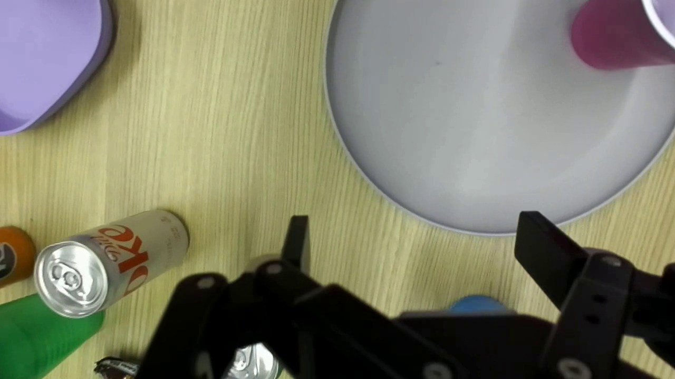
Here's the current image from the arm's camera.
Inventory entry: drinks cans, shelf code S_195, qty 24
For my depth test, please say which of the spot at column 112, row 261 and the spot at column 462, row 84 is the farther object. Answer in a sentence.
Between the spot at column 112, row 261 and the spot at column 462, row 84, the greater distance from the camera belongs to the spot at column 462, row 84.
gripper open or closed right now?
open
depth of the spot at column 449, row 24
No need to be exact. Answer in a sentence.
From where the picture was taken, the spot at column 449, row 24 is about 30 cm away.
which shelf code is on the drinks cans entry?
S_195
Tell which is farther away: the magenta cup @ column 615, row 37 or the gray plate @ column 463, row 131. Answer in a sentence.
Measured from the camera, the farther of the magenta cup @ column 615, row 37 and the gray plate @ column 463, row 131 is the gray plate.
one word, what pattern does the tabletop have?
woodgrain
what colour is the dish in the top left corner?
light purple
